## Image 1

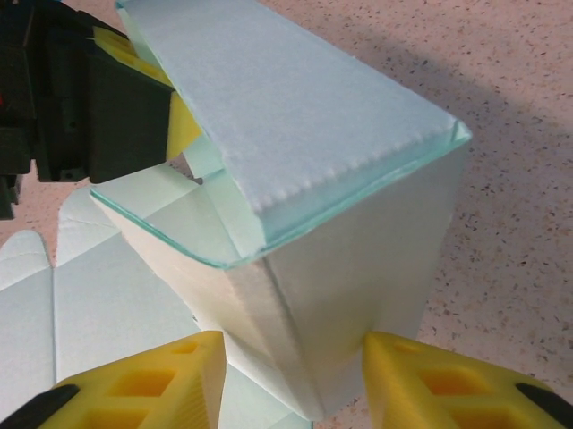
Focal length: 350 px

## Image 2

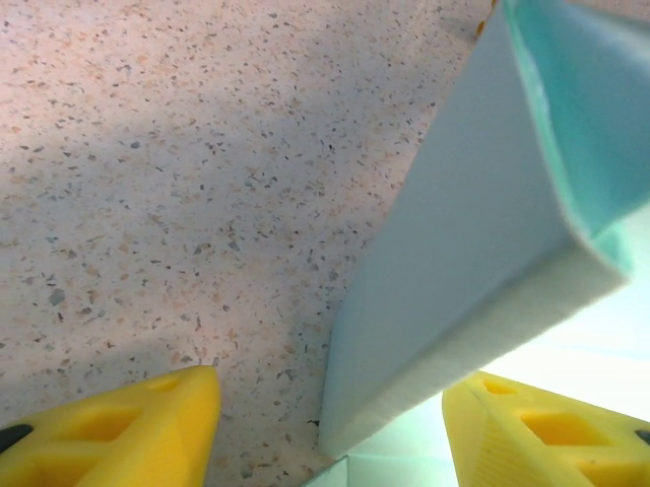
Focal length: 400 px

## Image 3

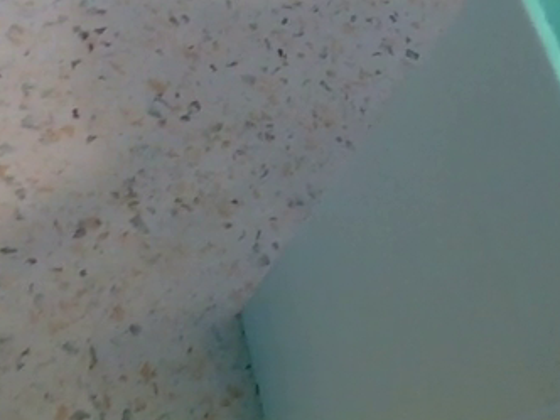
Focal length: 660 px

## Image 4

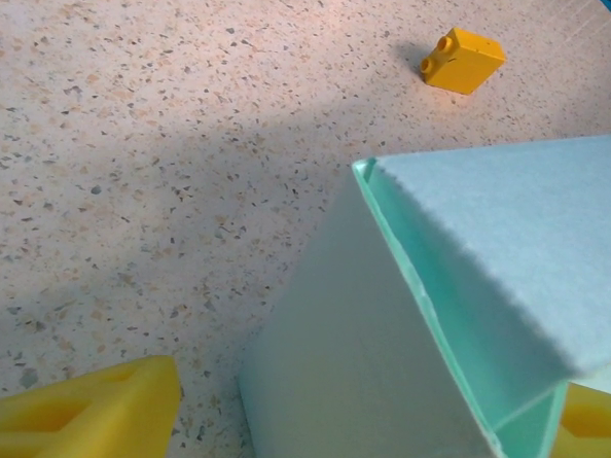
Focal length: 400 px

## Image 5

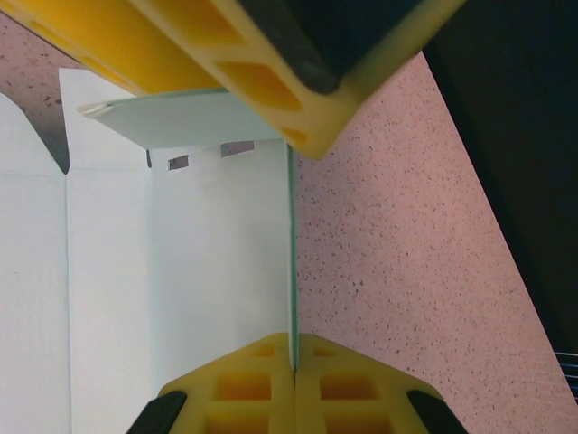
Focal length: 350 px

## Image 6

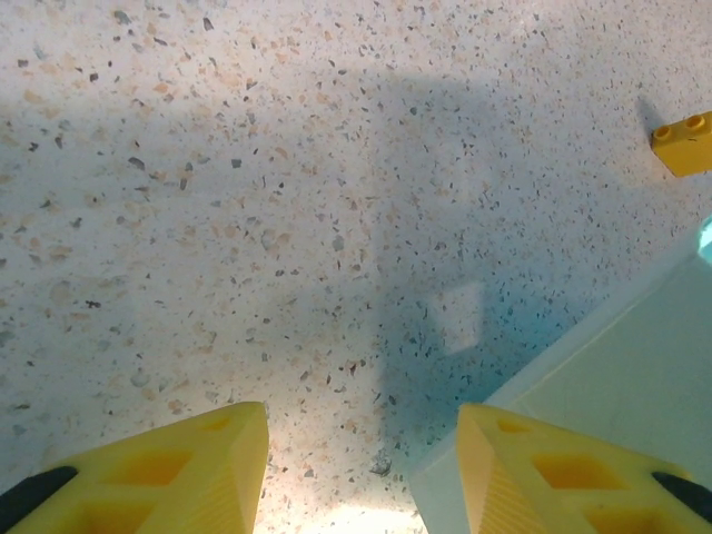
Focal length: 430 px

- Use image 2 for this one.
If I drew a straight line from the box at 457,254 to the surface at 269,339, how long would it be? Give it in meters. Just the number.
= 0.083
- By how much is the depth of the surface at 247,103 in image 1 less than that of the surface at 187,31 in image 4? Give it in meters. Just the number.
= 0.121
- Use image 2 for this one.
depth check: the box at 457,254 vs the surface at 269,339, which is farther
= surface at 269,339
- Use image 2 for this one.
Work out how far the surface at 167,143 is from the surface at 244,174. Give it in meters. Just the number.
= 0.032
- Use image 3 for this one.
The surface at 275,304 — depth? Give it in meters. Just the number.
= 0.122
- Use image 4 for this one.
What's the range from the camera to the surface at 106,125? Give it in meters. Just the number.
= 0.153
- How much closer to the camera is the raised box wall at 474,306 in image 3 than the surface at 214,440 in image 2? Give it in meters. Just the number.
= 0.041
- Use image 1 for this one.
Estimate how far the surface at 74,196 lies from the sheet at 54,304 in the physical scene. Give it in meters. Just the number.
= 0.069
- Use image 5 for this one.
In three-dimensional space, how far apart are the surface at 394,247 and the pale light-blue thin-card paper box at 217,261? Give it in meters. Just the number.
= 0.240
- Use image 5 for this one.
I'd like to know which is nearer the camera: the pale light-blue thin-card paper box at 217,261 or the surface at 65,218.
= pale light-blue thin-card paper box at 217,261
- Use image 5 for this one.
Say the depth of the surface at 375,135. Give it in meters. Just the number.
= 0.359
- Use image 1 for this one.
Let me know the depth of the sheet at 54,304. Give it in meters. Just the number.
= 0.193
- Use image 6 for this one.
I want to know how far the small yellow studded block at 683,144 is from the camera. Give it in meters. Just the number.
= 0.261
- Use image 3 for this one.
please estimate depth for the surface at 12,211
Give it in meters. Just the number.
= 0.132
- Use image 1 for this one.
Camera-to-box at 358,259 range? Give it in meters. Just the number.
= 0.066
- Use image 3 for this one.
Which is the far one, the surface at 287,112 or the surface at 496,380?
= surface at 287,112
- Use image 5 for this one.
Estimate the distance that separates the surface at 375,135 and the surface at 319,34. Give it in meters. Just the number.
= 0.348
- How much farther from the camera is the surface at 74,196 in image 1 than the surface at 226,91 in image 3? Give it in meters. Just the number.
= 0.059
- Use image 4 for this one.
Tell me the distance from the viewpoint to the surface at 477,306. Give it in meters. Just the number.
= 0.053
